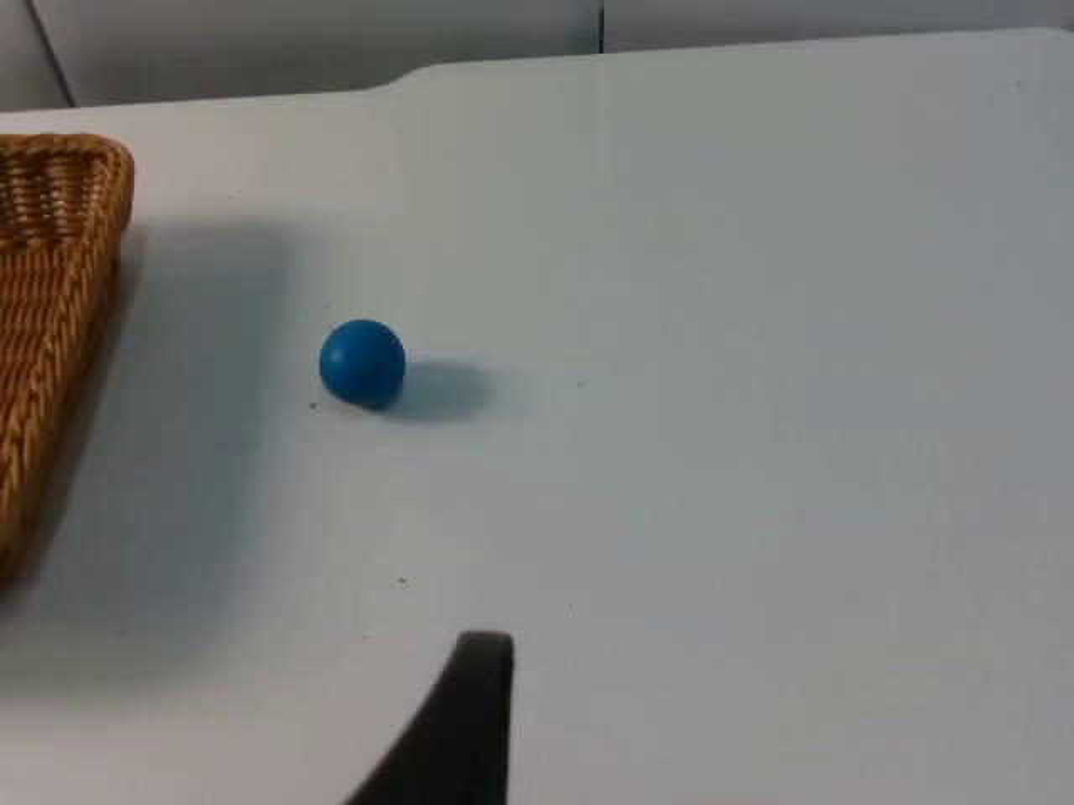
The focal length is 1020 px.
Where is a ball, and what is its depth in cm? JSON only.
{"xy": [363, 359], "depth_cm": 46.1}
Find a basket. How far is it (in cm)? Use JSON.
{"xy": [64, 183], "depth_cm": 53.6}
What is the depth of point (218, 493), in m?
0.455
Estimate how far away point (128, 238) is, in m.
0.580
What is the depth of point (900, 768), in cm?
35.9
